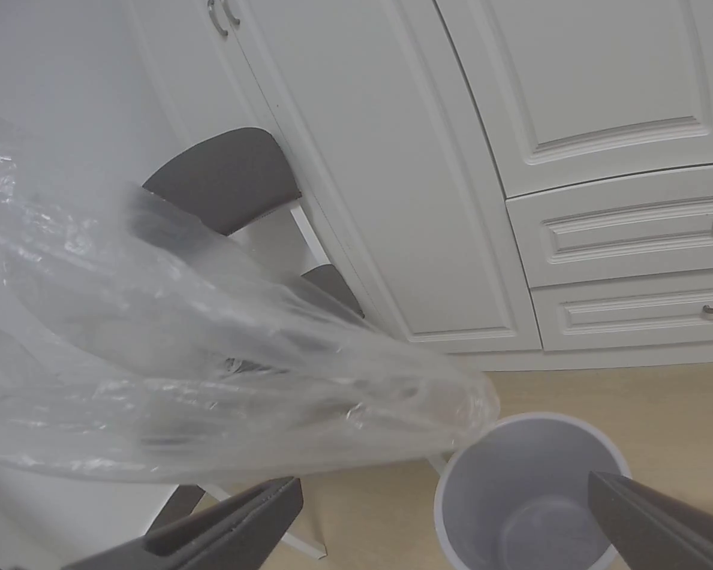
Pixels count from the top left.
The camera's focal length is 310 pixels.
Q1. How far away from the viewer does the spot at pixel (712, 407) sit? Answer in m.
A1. 0.308 m.

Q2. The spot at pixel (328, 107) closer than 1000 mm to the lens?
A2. yes

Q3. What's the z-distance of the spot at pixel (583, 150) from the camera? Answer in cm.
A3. I'd estimate 37.4 cm.

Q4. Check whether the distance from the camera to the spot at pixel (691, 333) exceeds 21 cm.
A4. yes

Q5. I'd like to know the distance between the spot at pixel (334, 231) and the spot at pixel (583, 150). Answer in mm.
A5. That's roughly 540 mm.

